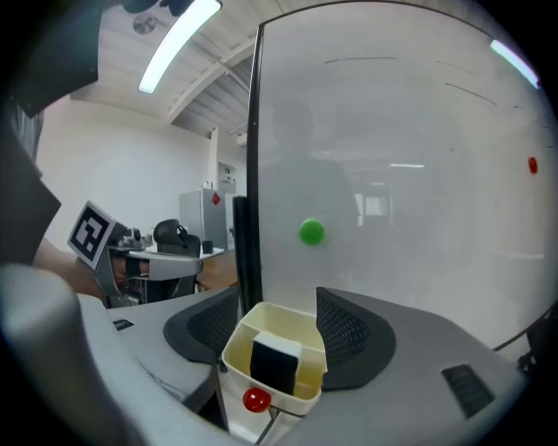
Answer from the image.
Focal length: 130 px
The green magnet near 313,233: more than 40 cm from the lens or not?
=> no
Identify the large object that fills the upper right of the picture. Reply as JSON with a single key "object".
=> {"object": "whiteboard"}
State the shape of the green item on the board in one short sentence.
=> The green item is round.
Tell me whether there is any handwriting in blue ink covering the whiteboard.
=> No, there isn't.
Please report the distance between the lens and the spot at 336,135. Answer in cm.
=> 16.2 cm
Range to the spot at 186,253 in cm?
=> 82.1 cm
